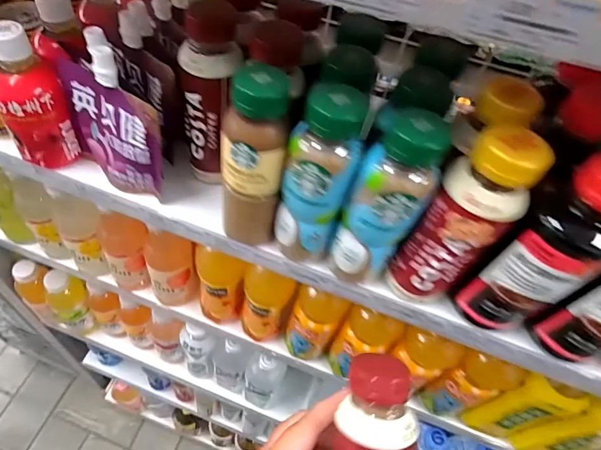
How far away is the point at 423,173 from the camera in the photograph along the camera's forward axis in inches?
11.03

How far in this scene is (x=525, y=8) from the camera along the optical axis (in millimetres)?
182

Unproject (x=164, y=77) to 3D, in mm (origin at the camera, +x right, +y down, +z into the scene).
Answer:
(-125, -135, 351)

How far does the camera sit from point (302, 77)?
332 mm

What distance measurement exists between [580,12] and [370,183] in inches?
5.46

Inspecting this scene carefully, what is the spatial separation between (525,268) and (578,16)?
17.4 centimetres

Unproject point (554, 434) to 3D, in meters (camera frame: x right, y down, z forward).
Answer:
(0.292, 0.243, 0.487)

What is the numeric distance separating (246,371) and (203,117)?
0.48 metres

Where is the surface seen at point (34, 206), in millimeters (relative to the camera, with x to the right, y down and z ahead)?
(-353, -25, 494)

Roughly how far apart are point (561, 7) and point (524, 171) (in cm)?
9.8

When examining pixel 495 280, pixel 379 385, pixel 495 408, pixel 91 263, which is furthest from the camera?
pixel 91 263

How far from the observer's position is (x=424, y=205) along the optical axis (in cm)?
29.2

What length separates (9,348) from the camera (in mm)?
1356

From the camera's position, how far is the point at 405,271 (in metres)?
0.35

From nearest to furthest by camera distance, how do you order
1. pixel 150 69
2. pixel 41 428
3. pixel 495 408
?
pixel 150 69, pixel 495 408, pixel 41 428

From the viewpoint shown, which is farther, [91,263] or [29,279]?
[29,279]

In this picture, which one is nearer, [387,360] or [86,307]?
[387,360]

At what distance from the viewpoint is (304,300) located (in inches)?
18.62

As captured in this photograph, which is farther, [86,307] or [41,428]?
[41,428]

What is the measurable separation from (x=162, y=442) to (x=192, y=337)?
87.6 centimetres

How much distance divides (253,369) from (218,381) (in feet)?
0.41

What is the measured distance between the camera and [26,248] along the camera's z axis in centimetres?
60.0

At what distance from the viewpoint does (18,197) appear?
49.4 centimetres
